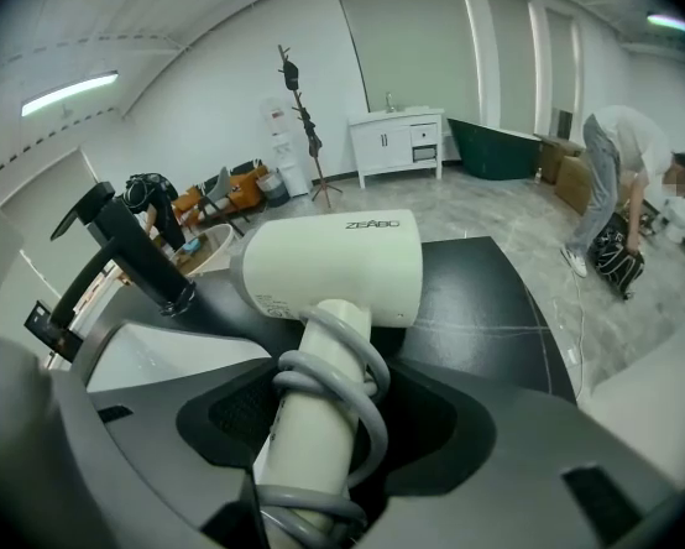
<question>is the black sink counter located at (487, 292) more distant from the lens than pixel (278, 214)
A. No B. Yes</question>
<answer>A</answer>
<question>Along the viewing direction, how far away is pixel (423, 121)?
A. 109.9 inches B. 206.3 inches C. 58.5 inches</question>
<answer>C</answer>
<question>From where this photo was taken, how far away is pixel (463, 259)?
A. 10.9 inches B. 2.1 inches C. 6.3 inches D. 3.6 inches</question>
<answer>C</answer>
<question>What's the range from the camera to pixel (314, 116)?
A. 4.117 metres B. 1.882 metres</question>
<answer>B</answer>
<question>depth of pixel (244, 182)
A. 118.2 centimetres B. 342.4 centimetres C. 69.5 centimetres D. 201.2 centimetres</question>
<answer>D</answer>
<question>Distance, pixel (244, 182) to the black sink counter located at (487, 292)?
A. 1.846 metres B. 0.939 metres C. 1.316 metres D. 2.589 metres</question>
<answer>D</answer>
